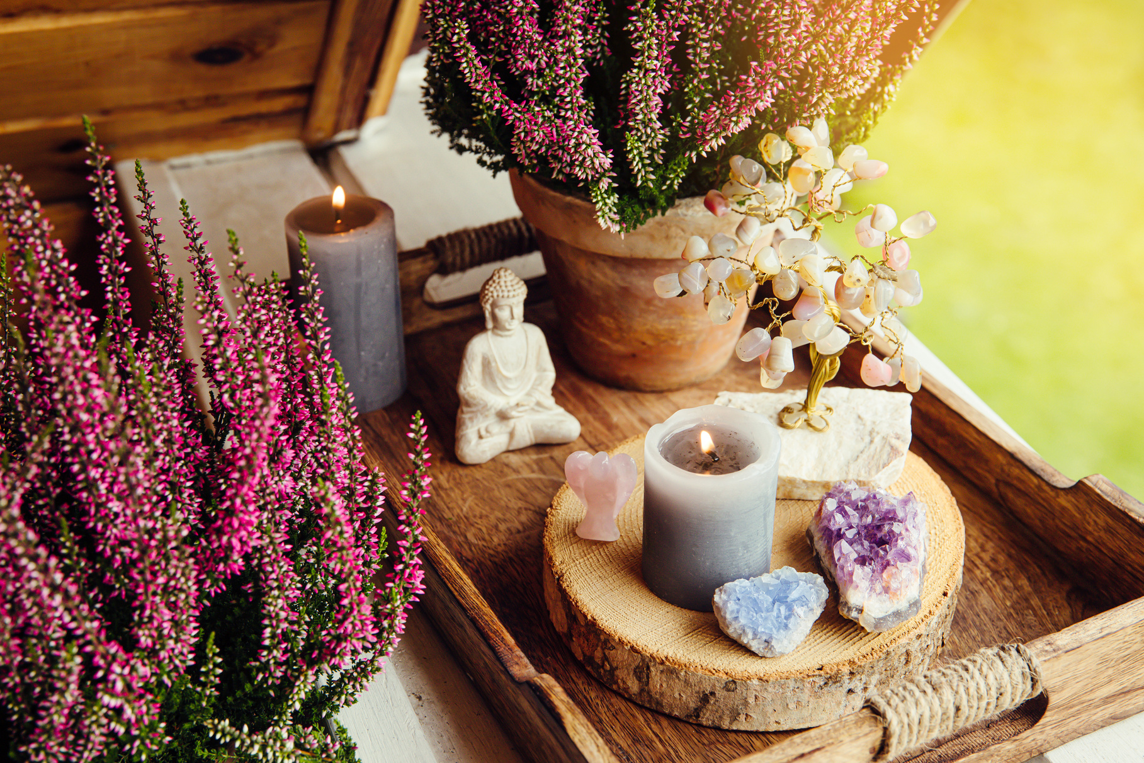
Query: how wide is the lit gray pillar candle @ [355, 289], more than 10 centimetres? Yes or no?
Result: No
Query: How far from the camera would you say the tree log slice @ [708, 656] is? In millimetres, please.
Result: 648 millimetres
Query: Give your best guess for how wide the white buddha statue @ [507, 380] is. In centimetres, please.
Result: 5.7 centimetres
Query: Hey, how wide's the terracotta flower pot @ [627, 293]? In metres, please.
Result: 0.165 metres
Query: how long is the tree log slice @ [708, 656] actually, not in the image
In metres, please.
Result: 0.190 metres
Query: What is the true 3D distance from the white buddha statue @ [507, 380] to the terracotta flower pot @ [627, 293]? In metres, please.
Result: 0.086 metres
